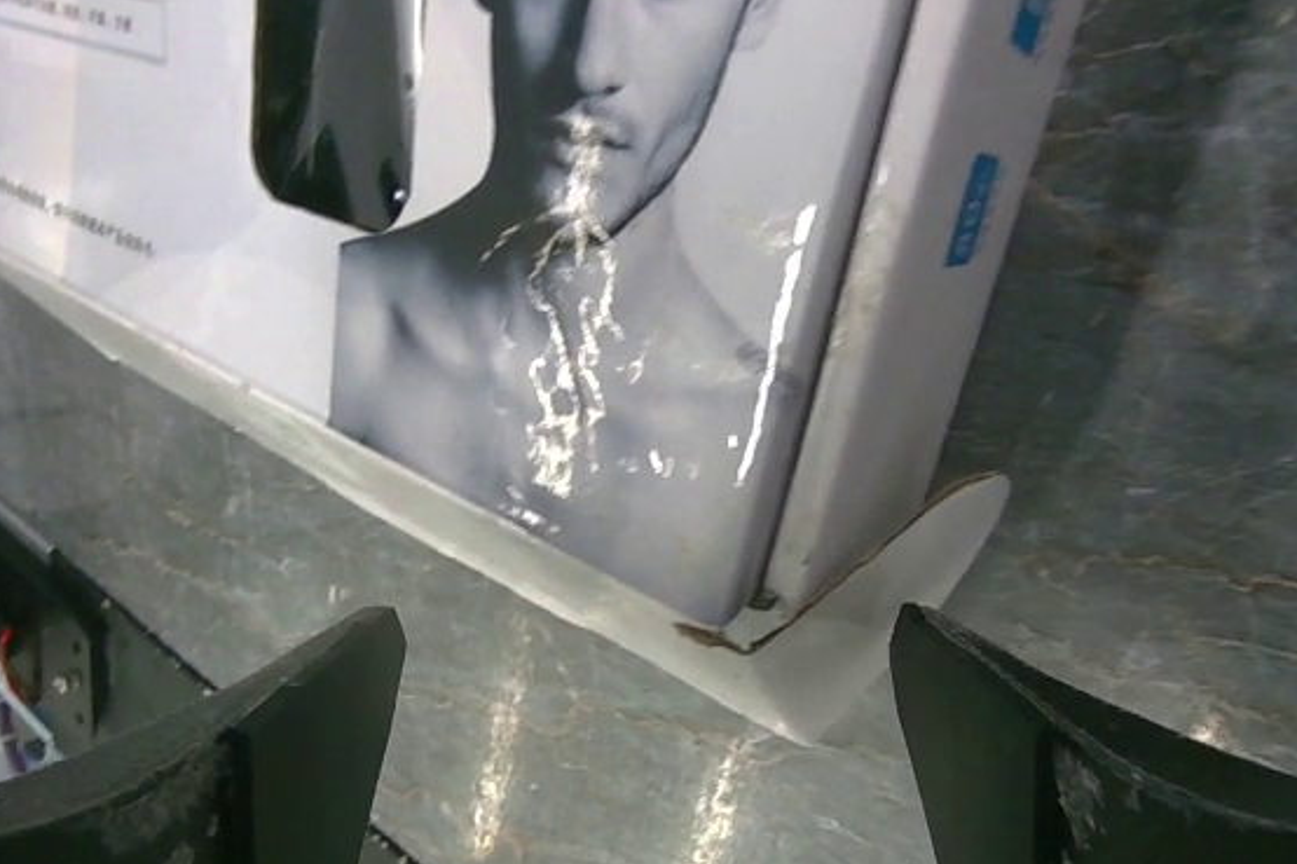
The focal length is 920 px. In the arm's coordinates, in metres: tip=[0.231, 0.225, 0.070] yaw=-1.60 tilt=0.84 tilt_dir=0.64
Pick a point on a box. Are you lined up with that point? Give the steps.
Box: at (619, 230)
Going straight down, the gripper lands at: (646, 628)
Error right in the picture ≈ 0.003 m
Error up in the picture ≈ 0.061 m
Picture right, in the arm's axes = (cos(yaw), sin(yaw)) = (cos(-1.60), sin(-1.60)) = (-0.029, -1.000)
Picture up, in the arm's axes = (-sin(yaw), cos(yaw)) = (1.000, -0.029)
Move = error right × picture right + error up × picture up = 0.003 × (-0.029, -1.000) + 0.061 × (1.000, -0.029) = (0.061, -0.005) m
Target = tip + move = (0.231, 0.225) + (0.061, -0.005) = (0.292, 0.220) m
Length of the move = √(0.061² + (-0.005)²) = 0.061 m
Lined up (within 0.02 m)? 0.061 ≥ 0.02, so no
